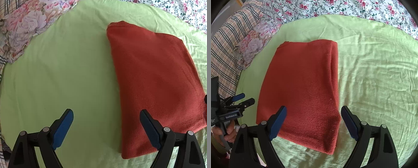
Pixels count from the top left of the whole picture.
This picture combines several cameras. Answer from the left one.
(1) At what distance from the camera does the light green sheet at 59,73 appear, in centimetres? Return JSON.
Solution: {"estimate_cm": 22.5}
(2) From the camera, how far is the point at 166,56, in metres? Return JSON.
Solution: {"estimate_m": 0.187}
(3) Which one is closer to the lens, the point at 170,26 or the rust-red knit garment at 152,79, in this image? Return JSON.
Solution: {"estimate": "rust-red knit garment at 152,79"}
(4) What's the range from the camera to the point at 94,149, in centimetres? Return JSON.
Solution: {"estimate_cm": 15.0}
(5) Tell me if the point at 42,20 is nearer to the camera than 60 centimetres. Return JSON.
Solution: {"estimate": true}
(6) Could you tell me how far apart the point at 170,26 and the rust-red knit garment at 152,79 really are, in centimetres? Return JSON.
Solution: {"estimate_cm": 32.9}
